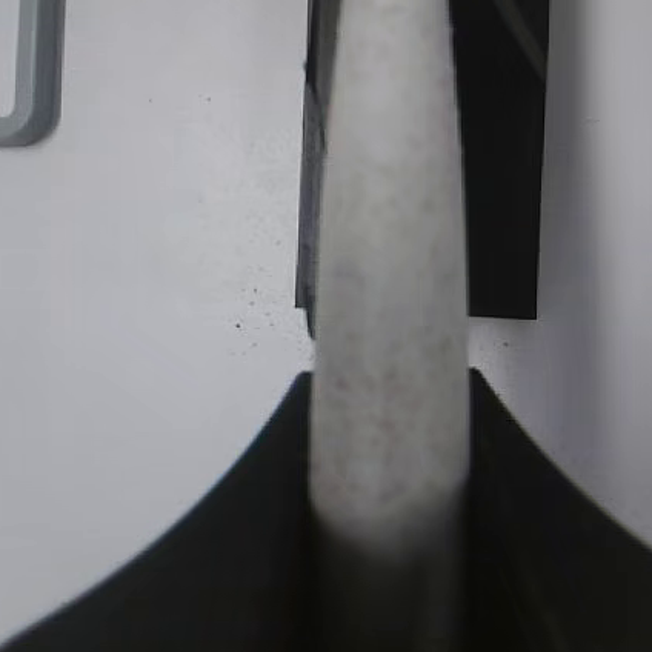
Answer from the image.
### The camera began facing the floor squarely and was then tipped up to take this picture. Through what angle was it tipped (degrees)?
12

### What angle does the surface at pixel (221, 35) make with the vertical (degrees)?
90

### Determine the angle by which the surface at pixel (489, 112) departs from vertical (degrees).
85

